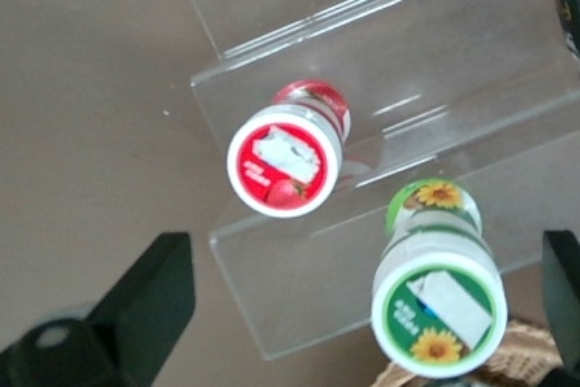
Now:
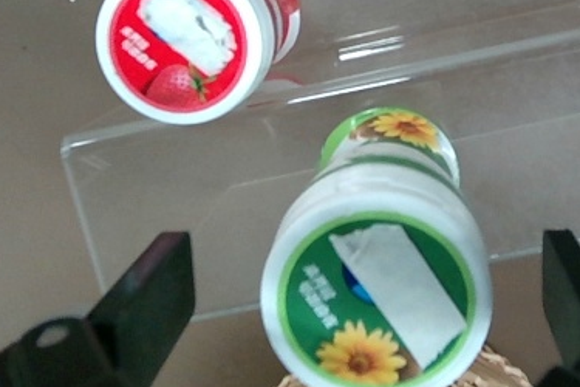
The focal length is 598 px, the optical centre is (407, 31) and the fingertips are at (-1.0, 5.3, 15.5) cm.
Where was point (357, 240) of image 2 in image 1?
[422, 283]
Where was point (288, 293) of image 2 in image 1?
[388, 319]
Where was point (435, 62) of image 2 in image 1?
[451, 142]
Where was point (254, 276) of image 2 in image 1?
[352, 307]
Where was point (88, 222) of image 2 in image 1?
[236, 288]
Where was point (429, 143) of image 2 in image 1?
[456, 203]
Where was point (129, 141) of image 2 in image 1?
[255, 230]
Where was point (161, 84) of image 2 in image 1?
[275, 194]
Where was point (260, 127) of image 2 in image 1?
[340, 205]
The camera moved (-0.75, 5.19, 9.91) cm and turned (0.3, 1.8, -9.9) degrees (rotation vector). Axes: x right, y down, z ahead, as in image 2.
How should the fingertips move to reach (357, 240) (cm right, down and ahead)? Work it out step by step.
In image 1: (422, 283)
Lens distortion: small
Without the rotation = (422, 283) rotated by (-0.3, -1.8, 9.9) degrees = (359, 284)
Disparity in y = 284 - 240 = 44 px
Pixels from centre = 284 - 31 = 253 px
Depth = (focal length * move down - pixels from centre * move ahead) / disparity = (598 * 5.19 - 253 * 9.91) / 44 = (3103.62 - 2507.23) / 44 = 596.39 / 44 = 13.6 cm
Right of the camera = (x - centre x) * depth / focal length = (357 - 407) * 13.6 / 598 = -1.1 cm
Down from the camera = (y - centre y) * depth / focal length = (240 - 31) * 13.6 / 598 = 4.8 cm
From the fingertips = (right, down, depth) - fingertips = (-1.1, 4.8, 13.6) - (-1.0, 5.3, 15.5) = (-0.1, -0.5, -1.9) cm
Would closing now pinch that exact spot? yes
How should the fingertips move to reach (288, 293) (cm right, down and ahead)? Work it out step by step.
In image 1: (388, 319)
Lens distortion: small
Without the rotation = (388, 319) rotated by (-0.3, -1.8, 9.9) degrees = (319, 314)
Disparity in x = 319 - 288 = 31 px
Pixels from centre = 319 - 407 = -88 px
Depth = (focal length * move right - pixels from centre * move ahead) / disparity = (598 * (-0.75) - (-88) * 9.91) / 31 = (-448.5 - (-872.08)) / 31 = 423.58 / 31 = 13.7 cm
Right of the camera = (x - centre x) * depth / focal length = (288 - 407) * 13.7 / 598 = -2.7 cm
Down from the camera = (y - centre y) * depth / focal length = (293 - 31) * 13.7 / 598 = 6.0 cm
From the fingertips = (right, down, depth) - fingertips = (-2.7, 6.0, 13.7) - (-1.0, 5.3, 15.5) = (-1.7, 0.7, -1.8) cm
Would closing now pinch that exact spot? yes
